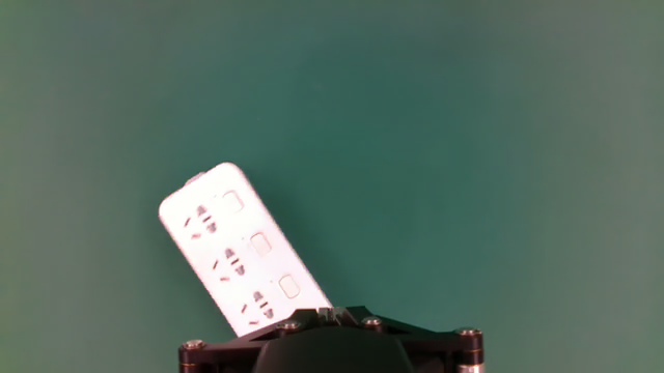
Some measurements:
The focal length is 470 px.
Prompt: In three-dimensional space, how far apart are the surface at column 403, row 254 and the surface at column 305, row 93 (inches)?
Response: Approximately 6.6 in.

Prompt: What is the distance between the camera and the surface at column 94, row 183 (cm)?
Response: 42.2 cm or so.

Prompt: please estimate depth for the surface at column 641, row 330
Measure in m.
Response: The camera is 0.411 m from the surface at column 641, row 330.

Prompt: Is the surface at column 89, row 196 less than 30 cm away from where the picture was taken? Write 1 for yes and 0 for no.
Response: 0

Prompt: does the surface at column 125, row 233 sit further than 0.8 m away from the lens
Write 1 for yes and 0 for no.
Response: 0

